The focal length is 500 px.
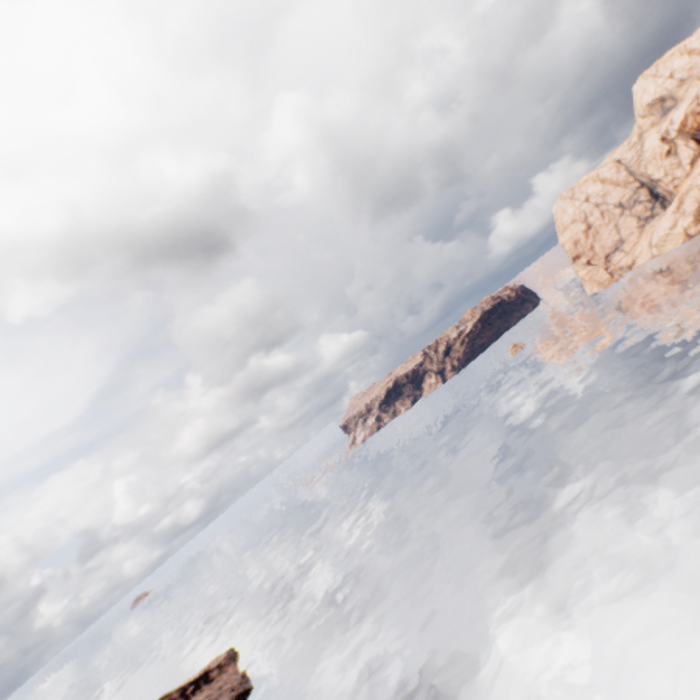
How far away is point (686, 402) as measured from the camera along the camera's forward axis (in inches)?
2072

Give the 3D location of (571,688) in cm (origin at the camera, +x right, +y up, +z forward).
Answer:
(1492, -2271, 3234)

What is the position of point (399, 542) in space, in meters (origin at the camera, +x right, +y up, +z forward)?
(7.97, -30.51, 78.18)

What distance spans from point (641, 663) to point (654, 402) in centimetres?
3587

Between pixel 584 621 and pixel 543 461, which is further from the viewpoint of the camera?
pixel 543 461

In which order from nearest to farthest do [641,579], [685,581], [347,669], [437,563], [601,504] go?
[685,581], [641,579], [601,504], [347,669], [437,563]

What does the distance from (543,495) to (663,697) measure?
30795 millimetres

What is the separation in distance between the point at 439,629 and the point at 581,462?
25.2m

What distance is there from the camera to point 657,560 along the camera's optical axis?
3637 cm

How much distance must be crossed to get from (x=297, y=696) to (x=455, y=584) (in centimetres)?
2327

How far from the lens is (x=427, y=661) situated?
152 ft

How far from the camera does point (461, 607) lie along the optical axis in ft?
164

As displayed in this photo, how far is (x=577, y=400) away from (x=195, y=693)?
239 feet

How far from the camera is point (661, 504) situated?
41312 mm

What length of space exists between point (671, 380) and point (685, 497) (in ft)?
79.5

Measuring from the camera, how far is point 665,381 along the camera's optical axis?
60.3 m

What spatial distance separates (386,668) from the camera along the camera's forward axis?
50.4 metres

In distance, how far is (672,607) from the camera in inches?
1258

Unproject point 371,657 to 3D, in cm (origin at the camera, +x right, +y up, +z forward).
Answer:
(245, -3380, 5431)

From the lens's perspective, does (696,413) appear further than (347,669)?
No

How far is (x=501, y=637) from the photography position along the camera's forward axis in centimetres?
4167

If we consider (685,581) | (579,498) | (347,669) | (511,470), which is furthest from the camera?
(511,470)

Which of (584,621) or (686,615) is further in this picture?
(584,621)
